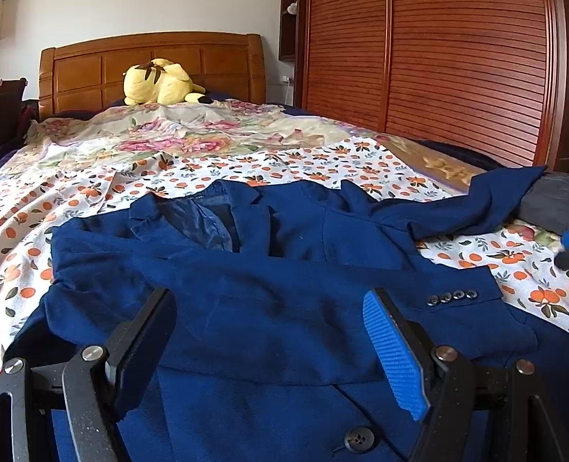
Prompt: The navy blue suit jacket located at (277,318) is how far from the camera? Use cm.
Response: About 25.3 cm.

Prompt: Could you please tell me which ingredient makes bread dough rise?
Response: Yeast

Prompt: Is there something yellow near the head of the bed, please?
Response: Yes, there is a soft-looking yellow object there.

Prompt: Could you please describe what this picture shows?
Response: A navy blue garment with buttons lies on a bed with patterned bedding, with gripper fingers in the foreground and wooden furniture behind.

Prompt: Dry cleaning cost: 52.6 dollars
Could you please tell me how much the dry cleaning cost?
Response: 52.6 dollars

